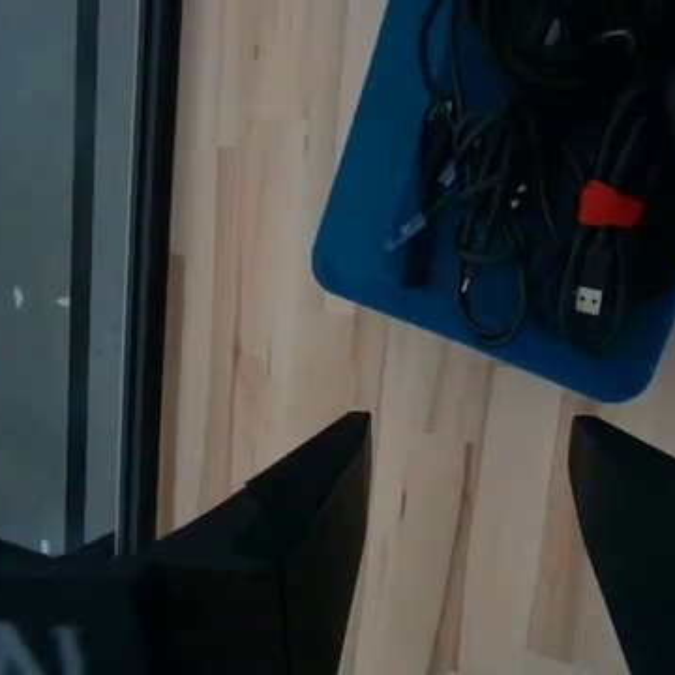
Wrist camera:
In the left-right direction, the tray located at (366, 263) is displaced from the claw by 0.046 m left.
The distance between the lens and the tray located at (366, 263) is 0.356 m.
